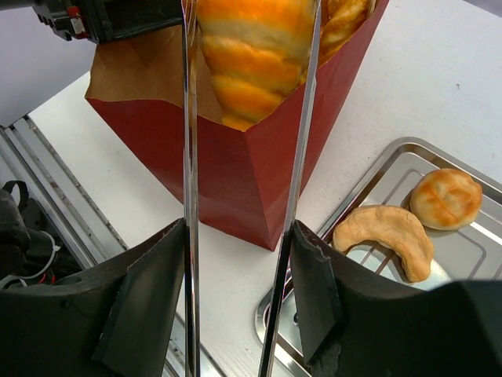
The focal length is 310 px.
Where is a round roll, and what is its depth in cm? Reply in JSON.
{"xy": [445, 197], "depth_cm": 36.2}
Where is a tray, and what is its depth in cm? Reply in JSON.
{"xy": [471, 259], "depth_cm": 37.4}
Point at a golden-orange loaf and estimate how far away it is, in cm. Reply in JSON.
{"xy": [255, 55], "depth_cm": 18.0}
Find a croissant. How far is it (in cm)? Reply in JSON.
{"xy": [388, 235], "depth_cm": 36.5}
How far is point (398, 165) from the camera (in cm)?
43.2
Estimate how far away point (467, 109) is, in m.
0.457
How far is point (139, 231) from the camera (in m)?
0.441
